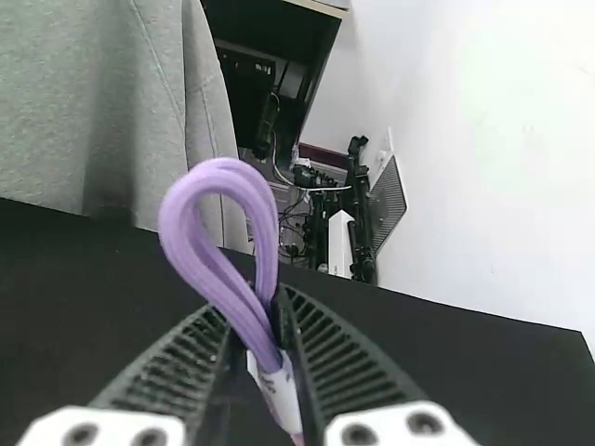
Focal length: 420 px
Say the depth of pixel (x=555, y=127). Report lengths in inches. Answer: 29.0 inches
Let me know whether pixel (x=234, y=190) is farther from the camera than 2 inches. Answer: yes
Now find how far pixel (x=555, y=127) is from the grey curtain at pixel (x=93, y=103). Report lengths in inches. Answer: 28.8 inches
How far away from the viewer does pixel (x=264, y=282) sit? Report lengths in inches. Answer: 4.9 inches
